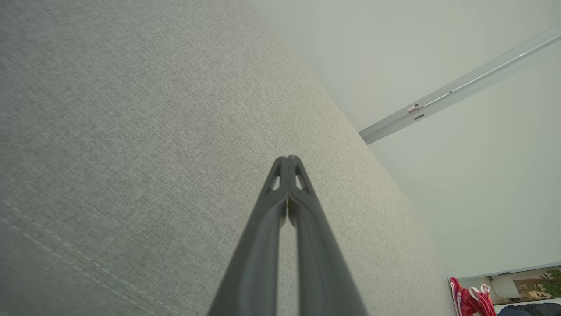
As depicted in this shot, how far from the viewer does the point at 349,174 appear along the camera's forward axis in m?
0.350

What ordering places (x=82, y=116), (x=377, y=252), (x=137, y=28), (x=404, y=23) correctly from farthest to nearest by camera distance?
(x=404, y=23) → (x=377, y=252) → (x=137, y=28) → (x=82, y=116)

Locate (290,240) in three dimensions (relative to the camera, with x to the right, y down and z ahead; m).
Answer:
(0.009, 0.089, 0.209)

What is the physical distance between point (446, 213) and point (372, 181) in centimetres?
83.5

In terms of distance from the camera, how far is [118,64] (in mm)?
163

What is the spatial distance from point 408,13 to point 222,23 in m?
0.587

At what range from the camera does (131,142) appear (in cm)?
14.8

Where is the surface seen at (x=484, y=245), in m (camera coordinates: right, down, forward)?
(1.004, 0.477, 1.004)

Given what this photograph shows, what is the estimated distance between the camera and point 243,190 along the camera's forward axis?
19.6cm

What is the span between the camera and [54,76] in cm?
13.1

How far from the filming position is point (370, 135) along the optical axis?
85.8 cm

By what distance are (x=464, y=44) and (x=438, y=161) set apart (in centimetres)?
43.6

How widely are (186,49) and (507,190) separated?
1212 millimetres

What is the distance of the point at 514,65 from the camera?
1.952ft

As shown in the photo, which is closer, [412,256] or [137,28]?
[137,28]

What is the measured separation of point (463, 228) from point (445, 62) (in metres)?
0.809

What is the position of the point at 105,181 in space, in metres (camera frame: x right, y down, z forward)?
(-0.112, 0.021, 0.132)

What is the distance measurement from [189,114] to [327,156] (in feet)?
0.680

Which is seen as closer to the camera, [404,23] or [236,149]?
[236,149]

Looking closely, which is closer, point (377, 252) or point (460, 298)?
point (377, 252)

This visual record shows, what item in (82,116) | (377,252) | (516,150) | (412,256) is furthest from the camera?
(516,150)

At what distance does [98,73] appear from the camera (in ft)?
0.493

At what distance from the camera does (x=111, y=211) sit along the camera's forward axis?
0.131m
